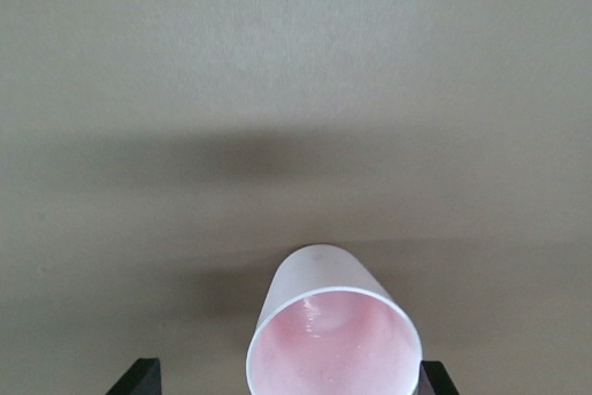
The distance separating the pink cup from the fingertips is 7.6cm.
